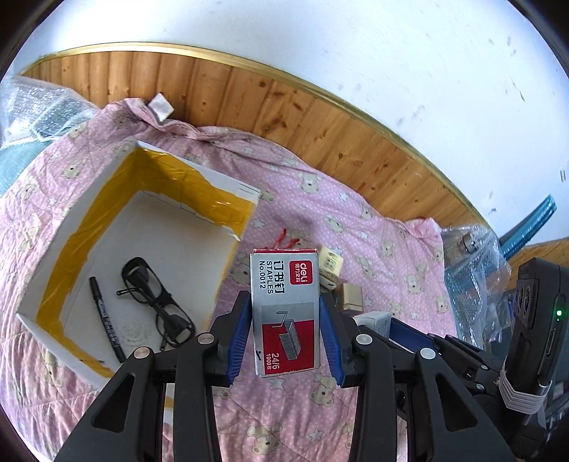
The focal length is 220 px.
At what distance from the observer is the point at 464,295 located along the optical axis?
1.927 feet

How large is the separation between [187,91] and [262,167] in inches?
10.50

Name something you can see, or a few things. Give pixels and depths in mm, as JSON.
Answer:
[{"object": "white box", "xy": [149, 227], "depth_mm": 322}, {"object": "black pen", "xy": [107, 320], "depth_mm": 217}]

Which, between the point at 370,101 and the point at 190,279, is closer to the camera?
the point at 190,279

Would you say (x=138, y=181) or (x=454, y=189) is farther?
(x=454, y=189)

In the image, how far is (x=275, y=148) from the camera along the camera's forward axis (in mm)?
480

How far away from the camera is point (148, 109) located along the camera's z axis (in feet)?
1.207

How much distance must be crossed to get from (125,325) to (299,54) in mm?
555

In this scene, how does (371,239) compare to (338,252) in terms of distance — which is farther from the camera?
(371,239)

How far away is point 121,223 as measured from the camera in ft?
0.973

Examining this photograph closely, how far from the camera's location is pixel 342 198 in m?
0.519

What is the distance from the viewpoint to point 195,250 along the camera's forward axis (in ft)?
1.125

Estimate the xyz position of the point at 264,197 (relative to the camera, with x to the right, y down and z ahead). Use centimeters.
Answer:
(-4.1, -9.1, 44.8)

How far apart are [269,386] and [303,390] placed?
0.059m

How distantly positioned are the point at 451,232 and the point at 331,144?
1.715 feet

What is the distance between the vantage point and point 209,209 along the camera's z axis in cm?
35.5

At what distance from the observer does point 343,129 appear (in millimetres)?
432

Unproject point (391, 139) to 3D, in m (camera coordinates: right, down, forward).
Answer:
(0.248, -0.235, 0.424)
